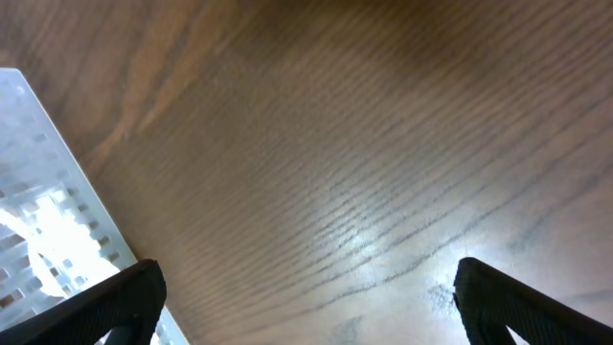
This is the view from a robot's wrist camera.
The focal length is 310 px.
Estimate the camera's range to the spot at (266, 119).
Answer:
17.4 centimeters.
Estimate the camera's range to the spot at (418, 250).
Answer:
17.5 centimeters.
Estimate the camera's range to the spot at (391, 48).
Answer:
14.6 centimeters.
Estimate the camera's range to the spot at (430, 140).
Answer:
15.4 centimeters.
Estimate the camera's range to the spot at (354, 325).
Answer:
20.3 centimeters.
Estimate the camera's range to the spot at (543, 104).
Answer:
13.7 centimeters.
